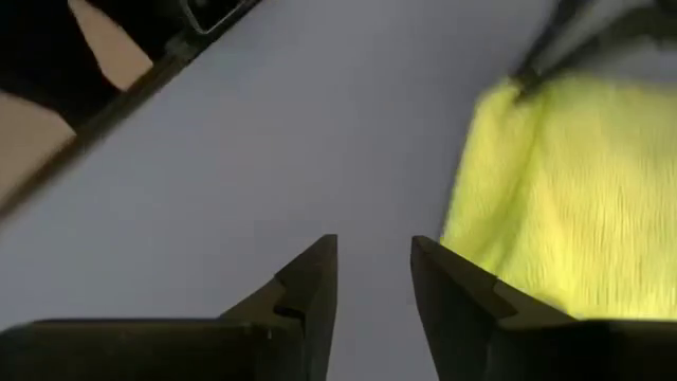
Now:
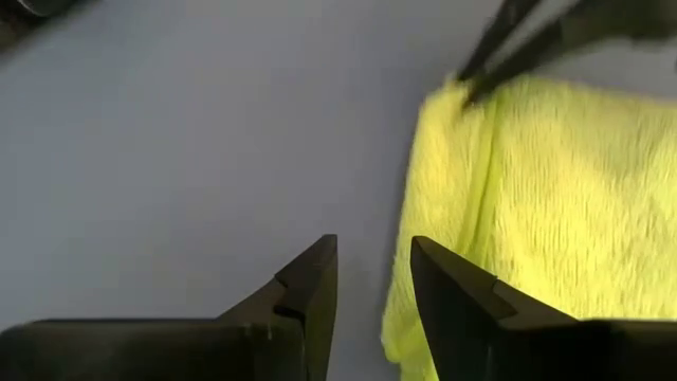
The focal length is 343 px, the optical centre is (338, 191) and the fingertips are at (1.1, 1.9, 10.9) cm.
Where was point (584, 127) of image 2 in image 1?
[631, 122]
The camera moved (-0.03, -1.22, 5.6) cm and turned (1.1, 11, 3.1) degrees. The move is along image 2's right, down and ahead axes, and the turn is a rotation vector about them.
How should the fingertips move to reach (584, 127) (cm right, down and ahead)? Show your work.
Same point in image 1: (631, 122)
Lens distortion: small
Without the rotation = (631, 122) rotated by (-1.1, -11, -3.1) degrees = (528, 125)
Disparity in x = 528 - 584 = -56 px
Pixels from centre = 528 - 338 = 190 px
Depth = (focal length * move right - pixels from centre * move ahead) / disparity = (343 * (-0.03) - 190 * 5.6) / (-56) = (-10.29 - 1064) / (-56) = -1074.29 / (-56) = 19.2 cm
Right of the camera ≈ 14.0 cm
Down from the camera ≈ -3.6 cm
Offset = (right, down, depth) - fingertips = (14.0, -3.6, 19.2) - (1.1, 1.9, 10.9) = (12.9, -5.5, 8.3) cm
Would closing now pinch that exact spot? no
